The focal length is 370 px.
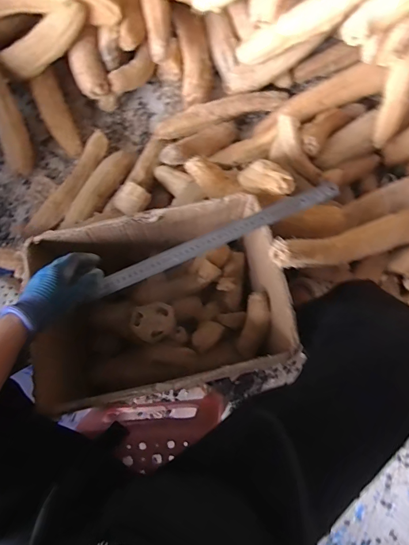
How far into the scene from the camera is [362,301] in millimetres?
516

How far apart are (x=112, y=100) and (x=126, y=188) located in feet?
0.916

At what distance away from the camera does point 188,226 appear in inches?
27.41

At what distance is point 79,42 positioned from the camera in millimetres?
908

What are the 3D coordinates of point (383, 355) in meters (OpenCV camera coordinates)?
(0.231, 0.107, 0.472)

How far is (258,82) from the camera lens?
960mm

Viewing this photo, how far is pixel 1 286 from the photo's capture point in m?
0.840

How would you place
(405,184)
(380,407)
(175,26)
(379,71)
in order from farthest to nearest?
(175,26), (379,71), (405,184), (380,407)

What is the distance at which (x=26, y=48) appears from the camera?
2.934ft

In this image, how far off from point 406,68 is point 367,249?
1.476 feet

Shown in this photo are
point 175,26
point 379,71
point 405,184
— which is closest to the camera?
point 405,184

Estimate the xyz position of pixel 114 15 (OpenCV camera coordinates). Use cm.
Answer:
(-21.5, -61.5, 87.7)

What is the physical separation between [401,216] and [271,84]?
501mm

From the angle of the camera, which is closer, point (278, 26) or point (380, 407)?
point (380, 407)

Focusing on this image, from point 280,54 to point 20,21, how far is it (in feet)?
2.113

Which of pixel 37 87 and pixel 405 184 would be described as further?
pixel 37 87

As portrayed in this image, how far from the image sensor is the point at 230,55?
3.257 feet

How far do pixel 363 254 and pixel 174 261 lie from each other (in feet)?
1.205

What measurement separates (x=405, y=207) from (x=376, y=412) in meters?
0.539

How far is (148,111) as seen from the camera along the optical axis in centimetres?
103.7

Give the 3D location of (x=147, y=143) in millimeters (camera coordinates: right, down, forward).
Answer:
(-150, -341, 966)

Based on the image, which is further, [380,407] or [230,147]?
[230,147]

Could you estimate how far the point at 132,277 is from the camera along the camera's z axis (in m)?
0.592
